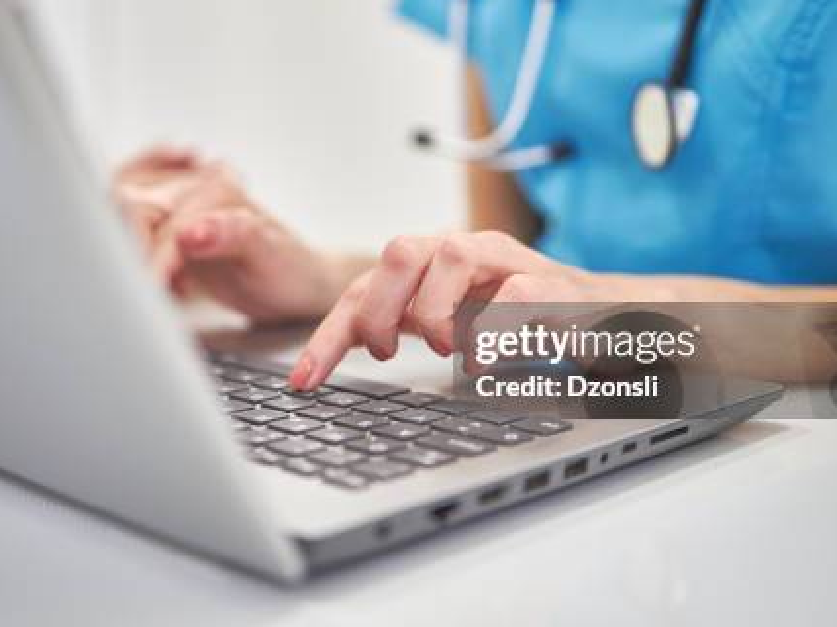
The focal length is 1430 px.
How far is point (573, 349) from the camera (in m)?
0.971
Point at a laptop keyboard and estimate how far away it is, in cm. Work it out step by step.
Location: (361, 426)
Edge pixels: (224, 410), (565, 430)
Span in the image = sqrt((565 - 224)^2 + (430 - 410)^2) = 342 px
True span ≈ 20.0 cm
Distance from the camera = focal length * true span / span in the image = 1430 * 20.0 / 342 = 83.6 cm
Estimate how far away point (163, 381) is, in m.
0.636
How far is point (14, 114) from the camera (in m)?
0.621
